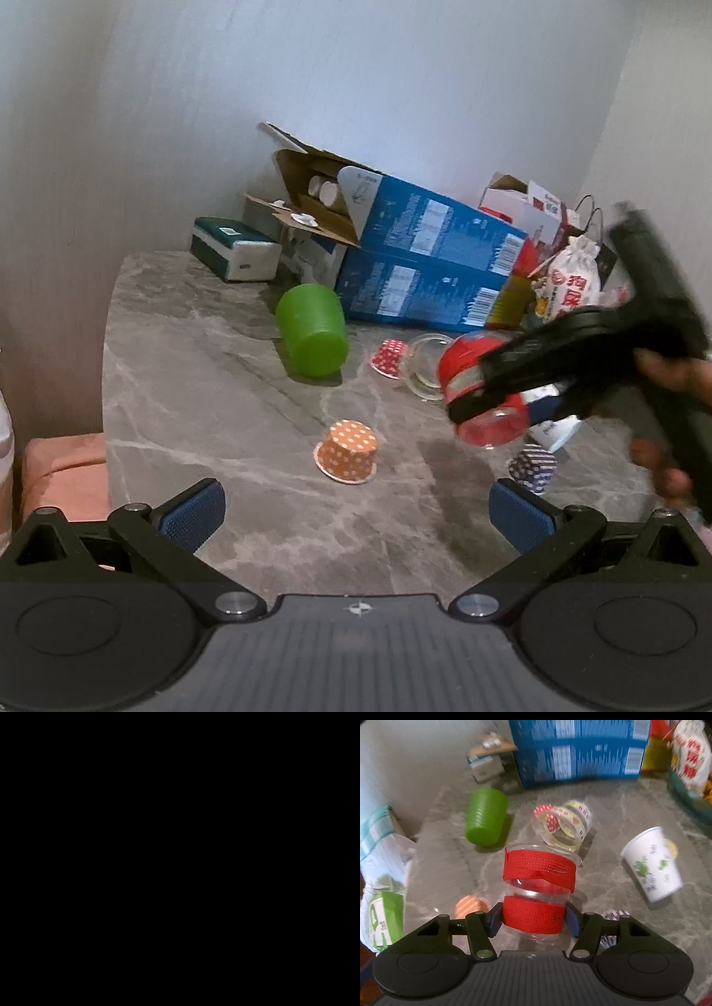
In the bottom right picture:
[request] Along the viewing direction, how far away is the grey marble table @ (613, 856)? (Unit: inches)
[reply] Depth: 8.8 in.
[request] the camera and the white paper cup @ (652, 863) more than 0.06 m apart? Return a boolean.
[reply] true
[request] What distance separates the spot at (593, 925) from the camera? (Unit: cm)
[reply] Approximately 8.0 cm.
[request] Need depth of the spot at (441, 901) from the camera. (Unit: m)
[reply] 0.234 m, roughly.
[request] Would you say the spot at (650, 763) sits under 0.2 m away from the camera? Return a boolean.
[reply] false
